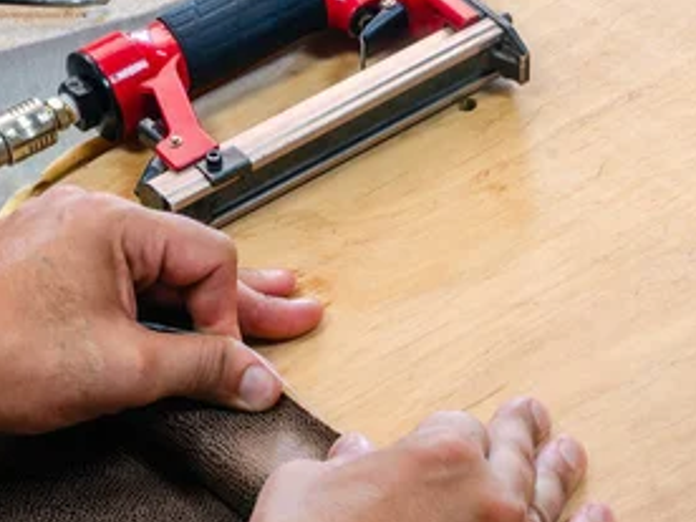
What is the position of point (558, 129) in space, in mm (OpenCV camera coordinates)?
(151, -94, 988)

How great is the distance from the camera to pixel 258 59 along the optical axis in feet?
3.47

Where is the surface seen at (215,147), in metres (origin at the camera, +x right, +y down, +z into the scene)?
(-0.09, -0.08, 0.94)

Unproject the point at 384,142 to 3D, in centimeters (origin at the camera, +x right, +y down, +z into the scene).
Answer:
(3, -9, 100)

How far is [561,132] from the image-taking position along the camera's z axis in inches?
38.8

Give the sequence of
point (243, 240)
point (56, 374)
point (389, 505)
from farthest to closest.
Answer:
point (243, 240) > point (56, 374) > point (389, 505)

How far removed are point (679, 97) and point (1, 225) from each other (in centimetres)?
48

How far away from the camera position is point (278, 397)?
82cm

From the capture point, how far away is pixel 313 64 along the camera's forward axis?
3.55ft

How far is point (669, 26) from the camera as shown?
1.06 m

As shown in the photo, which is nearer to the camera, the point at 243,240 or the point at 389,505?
the point at 389,505

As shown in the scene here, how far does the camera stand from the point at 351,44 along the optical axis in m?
1.09

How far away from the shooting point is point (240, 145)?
0.95 meters

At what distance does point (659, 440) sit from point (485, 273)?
0.56ft

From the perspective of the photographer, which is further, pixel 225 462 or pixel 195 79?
pixel 195 79

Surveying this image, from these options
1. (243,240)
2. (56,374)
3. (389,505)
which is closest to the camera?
(389,505)

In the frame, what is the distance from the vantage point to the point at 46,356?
2.55ft

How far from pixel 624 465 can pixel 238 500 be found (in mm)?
224

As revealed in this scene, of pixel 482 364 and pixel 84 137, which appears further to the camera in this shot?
pixel 84 137

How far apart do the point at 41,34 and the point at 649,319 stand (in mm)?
835

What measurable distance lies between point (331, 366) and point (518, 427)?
0.45 feet

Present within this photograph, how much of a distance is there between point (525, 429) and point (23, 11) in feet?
2.99

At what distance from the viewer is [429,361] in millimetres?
839
